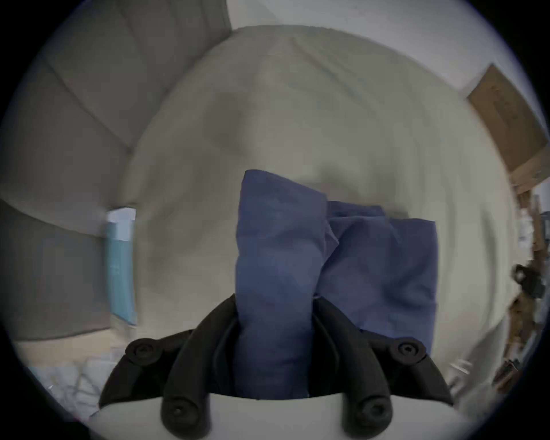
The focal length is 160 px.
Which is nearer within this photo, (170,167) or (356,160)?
(356,160)

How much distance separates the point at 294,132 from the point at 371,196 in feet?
0.40

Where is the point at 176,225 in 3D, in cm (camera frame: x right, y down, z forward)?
(-12.1, 0.6, 17.6)

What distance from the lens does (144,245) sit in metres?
0.18

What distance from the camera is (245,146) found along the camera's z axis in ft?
0.62

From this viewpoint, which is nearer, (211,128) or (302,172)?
(302,172)

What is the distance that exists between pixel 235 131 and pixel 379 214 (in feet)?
0.69

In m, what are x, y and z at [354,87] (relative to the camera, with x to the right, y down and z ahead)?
(0.146, -0.246, 0.209)

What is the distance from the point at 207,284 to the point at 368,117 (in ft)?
1.03

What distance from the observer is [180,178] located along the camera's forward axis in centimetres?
18.9

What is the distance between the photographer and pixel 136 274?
17.0 cm

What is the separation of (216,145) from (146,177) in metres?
0.13

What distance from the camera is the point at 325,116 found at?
0.630 feet

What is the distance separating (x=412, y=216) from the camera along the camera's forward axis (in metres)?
0.15

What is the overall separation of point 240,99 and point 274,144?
0.399 ft

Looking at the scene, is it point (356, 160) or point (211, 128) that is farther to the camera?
point (211, 128)

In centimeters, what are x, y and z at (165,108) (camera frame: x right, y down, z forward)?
(-23.2, -23.6, 23.8)

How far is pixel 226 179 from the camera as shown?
7.15 inches

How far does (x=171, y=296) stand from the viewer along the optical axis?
161 millimetres

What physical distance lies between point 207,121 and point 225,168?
0.336 feet

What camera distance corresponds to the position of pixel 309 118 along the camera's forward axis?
0.633 feet
